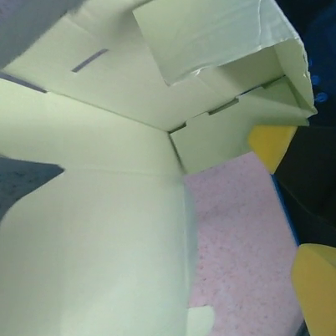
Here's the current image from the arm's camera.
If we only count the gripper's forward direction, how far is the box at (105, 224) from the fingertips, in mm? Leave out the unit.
75
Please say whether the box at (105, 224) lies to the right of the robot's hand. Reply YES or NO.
NO
